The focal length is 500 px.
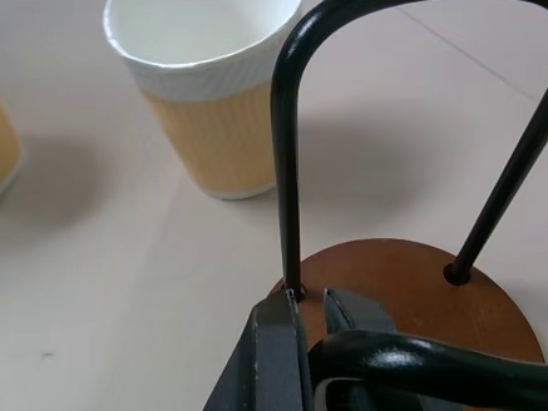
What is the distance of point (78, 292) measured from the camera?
21.7 cm

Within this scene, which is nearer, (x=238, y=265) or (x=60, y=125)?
(x=238, y=265)

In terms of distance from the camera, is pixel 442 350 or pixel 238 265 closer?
pixel 442 350

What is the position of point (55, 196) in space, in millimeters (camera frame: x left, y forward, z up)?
(112, 251, 5)

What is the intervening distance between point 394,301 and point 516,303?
0.046 metres

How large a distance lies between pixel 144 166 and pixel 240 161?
0.206 feet

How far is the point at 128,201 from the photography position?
24.5 centimetres

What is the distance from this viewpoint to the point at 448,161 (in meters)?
0.240

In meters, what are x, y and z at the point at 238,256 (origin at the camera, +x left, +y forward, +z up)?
(0.016, 0.222, -0.023)

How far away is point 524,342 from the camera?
7.13 inches

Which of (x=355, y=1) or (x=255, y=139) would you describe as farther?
(x=255, y=139)

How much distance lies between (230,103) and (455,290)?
11.4 centimetres

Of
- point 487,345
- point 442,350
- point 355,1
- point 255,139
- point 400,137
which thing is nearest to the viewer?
point 442,350

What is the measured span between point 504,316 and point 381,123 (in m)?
0.113

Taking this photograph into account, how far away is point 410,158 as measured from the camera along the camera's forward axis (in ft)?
0.795

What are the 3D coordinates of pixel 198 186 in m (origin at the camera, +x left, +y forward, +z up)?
(0.036, 0.240, 0.009)

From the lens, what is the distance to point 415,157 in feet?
0.796

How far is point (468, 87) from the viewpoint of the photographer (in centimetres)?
26.5

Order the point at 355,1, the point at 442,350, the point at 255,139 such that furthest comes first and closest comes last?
the point at 255,139 > the point at 355,1 > the point at 442,350

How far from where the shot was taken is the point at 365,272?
20.3 cm

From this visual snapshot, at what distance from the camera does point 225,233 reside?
229 millimetres

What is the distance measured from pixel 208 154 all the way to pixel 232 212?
34mm

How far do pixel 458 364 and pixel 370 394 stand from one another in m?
0.013
